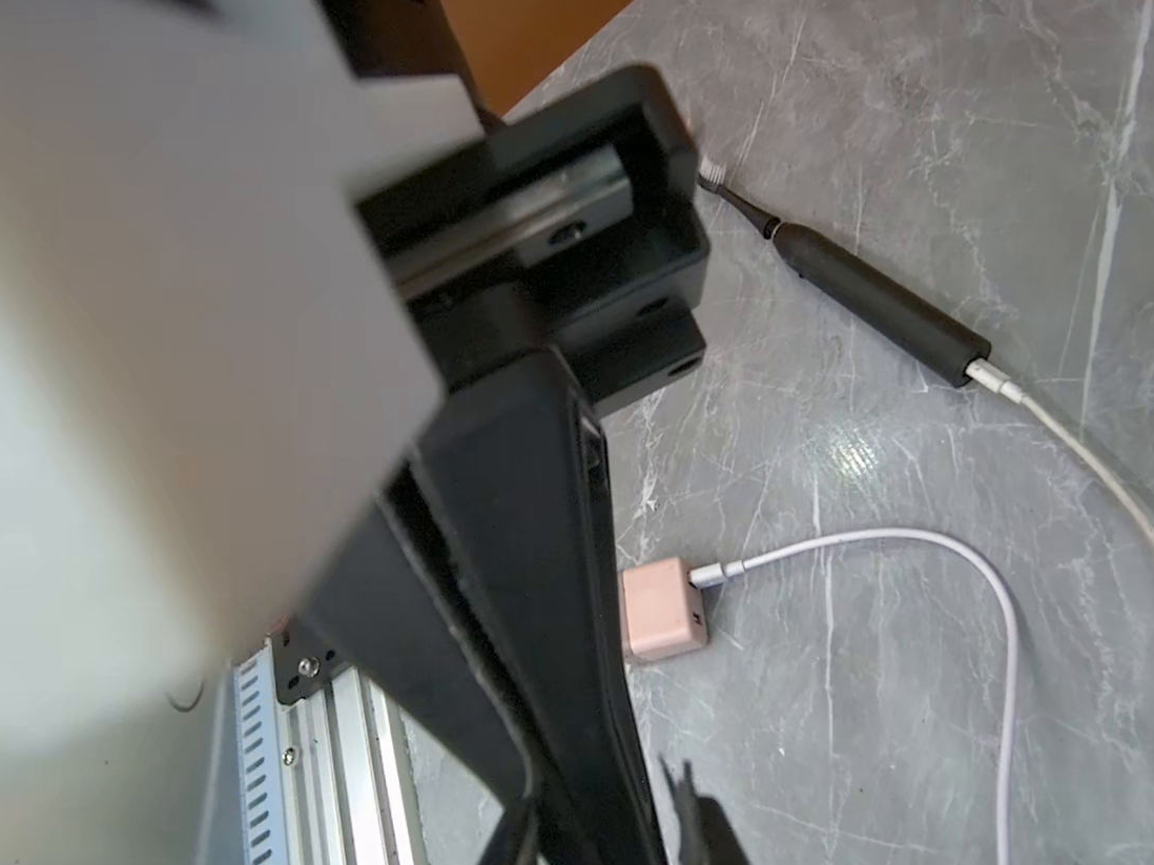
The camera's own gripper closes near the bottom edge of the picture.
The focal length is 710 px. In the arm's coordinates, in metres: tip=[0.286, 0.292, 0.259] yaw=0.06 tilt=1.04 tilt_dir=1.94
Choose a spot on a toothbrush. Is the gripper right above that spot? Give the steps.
Toothbrush: at (897, 312)
Going straight down, the gripper lands at: (621, 835)
Error right in the image ≈ 0.042 m
Error up in the image ≈ 0.219 m
Image right, in the arm's axes = (cos(yaw), sin(yaw)) = (cos(0.06), sin(0.06)) = (0.998, 0.060)
Image up, in the arm's axes = (-sin(yaw), cos(yaw)) = (-0.060, 0.998)
Move = error right · image right + error up · image up = 0.042 · (0.998, 0.060) + 0.219 · (-0.060, 0.998) = (0.029, 0.221) m
New position = tip + move = (0.286, 0.292) + (0.029, 0.221) = (0.315, 0.513) m
Distance to move = √(0.029² + 0.221²) = 0.223 m
Lined up (within 0.02 m)? 0.223 ≥ 0.02, so no
